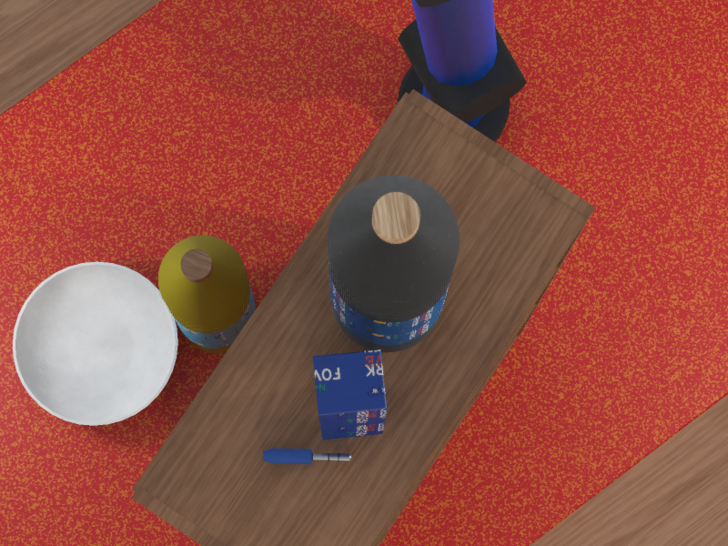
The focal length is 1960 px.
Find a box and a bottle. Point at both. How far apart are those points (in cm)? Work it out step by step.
Box: at (350, 394), depth: about 133.3 cm
Bottle: at (207, 291), depth: about 191.3 cm
Gap in the image plane: about 15.8 cm
Depth gap = 191.3 - 133.3 = 58.0 cm
Total distance = sqrt(gap in the image plane^2 + depth gap^2) = sqrt(15.8^2 + 58.0^2) = 60.1 cm
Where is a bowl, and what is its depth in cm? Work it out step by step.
Location: (95, 343)
Edges: (58, 271), (130, 416)
Size in pixels = sqrt((130 - 58)^2 + (416 - 271)^2) = 162 px
Physical size: about 17.7 cm
Distance = focal length * physical size / size in pixels = 1960 * 17.7 / 162 = 214.1 cm
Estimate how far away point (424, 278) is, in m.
1.280
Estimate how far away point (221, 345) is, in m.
2.121
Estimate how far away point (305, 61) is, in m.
2.238
